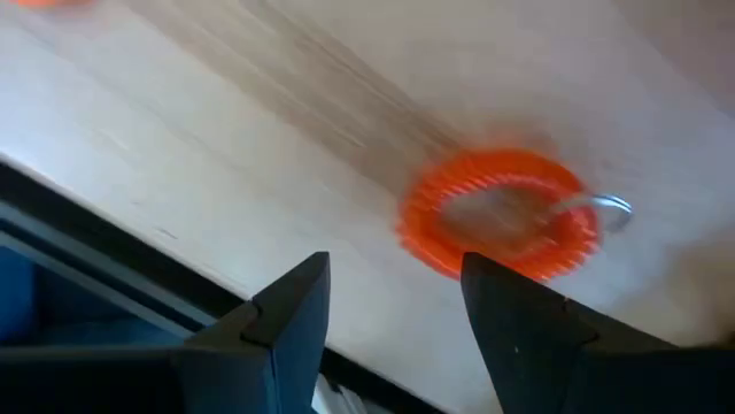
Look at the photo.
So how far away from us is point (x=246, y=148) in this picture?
11.1 cm.
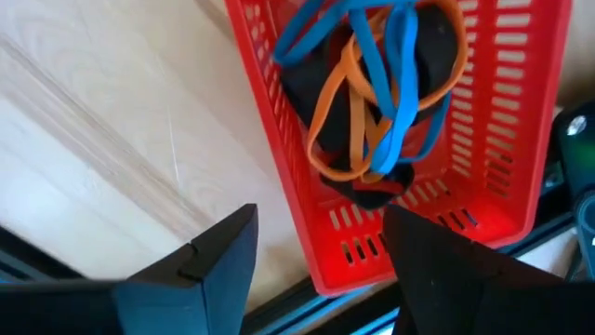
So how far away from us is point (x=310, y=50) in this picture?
13.3 cm.
